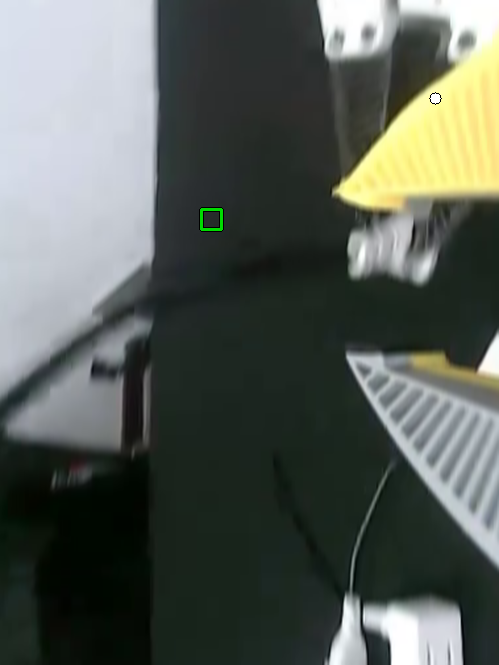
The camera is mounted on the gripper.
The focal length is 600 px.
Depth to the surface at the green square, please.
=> about 571 mm
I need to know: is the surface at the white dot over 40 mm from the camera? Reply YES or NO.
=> YES
